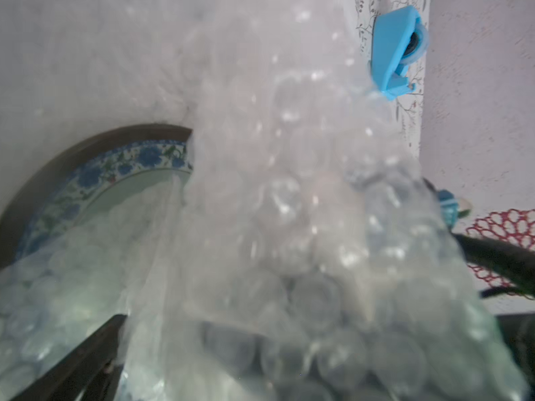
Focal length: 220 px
What distance along the pointing axis separates the jaws from the teal-blue dinner plate seen at (52, 194) (millimetres)?
29
To have my jaws aim straight at the teal-blue dinner plate seen at (52, 194), which way in my camera view: up or down?
up
left or right to line up w/ the teal-blue dinner plate seen at (52, 194)?
left
